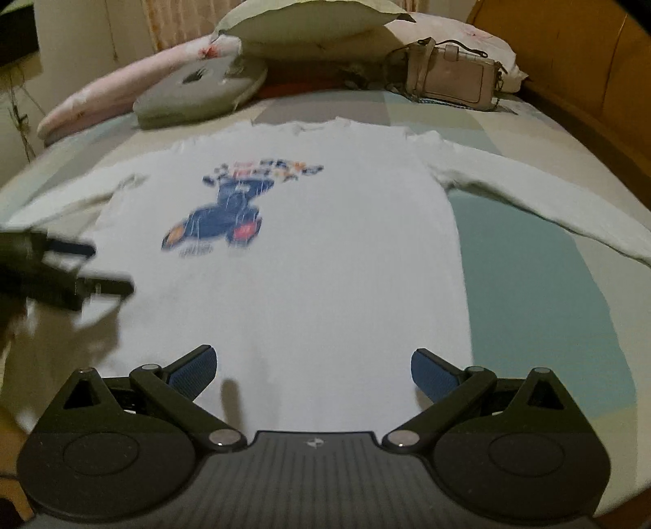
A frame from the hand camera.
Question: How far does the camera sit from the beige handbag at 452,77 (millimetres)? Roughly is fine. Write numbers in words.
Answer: five hundred five millimetres

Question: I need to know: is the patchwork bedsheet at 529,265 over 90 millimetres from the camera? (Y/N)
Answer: Y

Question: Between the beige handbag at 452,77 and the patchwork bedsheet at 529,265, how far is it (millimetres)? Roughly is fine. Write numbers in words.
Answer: five hundred thirty-eight millimetres

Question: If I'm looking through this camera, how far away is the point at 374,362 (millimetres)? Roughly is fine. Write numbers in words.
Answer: one hundred sixty-six millimetres

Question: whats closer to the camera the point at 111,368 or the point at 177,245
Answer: the point at 111,368

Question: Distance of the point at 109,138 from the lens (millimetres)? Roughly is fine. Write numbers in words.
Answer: six hundred fifteen millimetres

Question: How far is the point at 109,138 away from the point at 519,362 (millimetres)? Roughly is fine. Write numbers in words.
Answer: nine hundred thirty-four millimetres

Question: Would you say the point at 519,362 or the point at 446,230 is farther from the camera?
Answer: the point at 446,230

